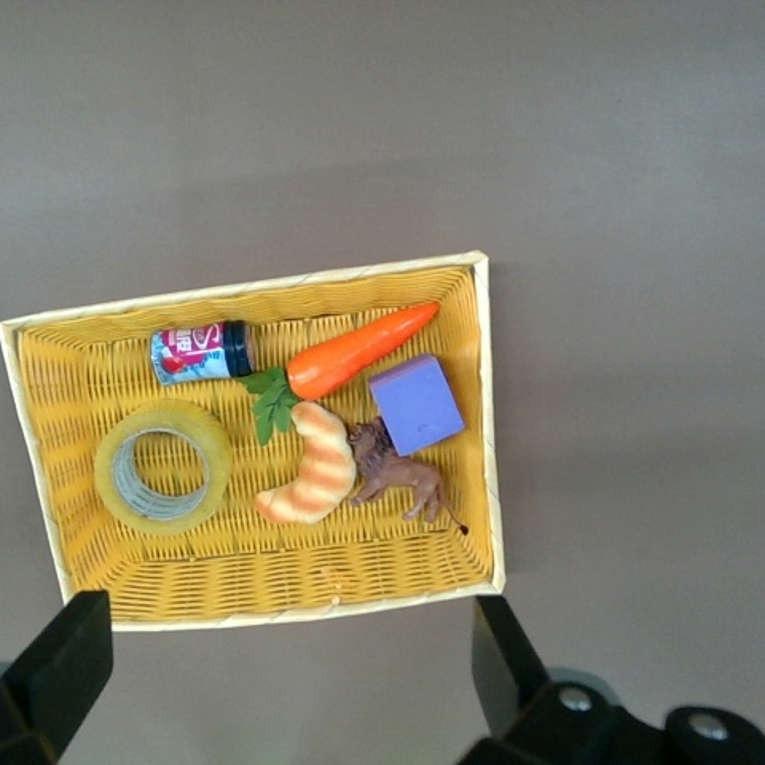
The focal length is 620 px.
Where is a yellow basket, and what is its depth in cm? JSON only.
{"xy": [42, 432], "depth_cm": 51.8}
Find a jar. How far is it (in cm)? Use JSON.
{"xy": [201, 353], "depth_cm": 50.4}
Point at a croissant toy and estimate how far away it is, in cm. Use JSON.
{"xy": [313, 466], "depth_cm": 54.4}
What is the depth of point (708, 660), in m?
0.613
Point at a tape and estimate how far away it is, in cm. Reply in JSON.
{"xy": [163, 466], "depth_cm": 57.5}
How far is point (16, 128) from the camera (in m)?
0.518
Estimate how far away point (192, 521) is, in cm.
53.2
